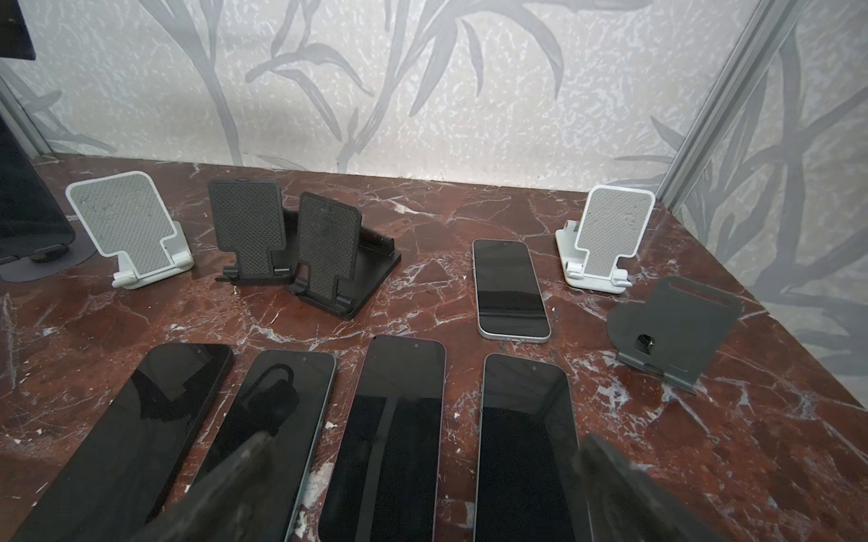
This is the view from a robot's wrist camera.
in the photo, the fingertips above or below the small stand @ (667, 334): below
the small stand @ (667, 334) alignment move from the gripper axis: right by 214 mm, down by 75 mm
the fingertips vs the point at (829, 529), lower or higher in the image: higher
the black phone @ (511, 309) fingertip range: 243 mm
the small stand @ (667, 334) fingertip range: 272 mm
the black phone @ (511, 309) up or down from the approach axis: down
